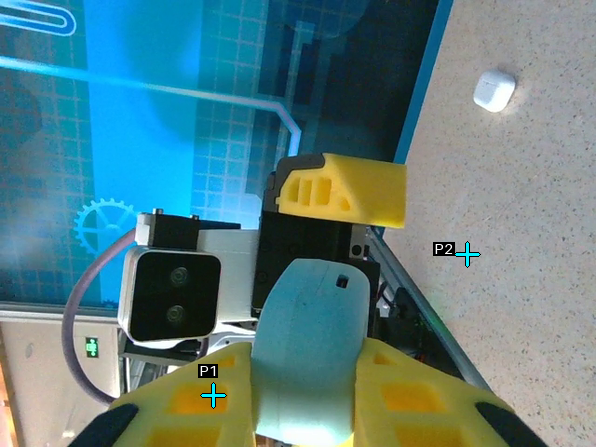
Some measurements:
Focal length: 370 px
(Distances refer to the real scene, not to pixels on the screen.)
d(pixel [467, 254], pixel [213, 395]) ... 484 mm
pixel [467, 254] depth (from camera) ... 489 mm
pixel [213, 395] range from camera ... 70 mm
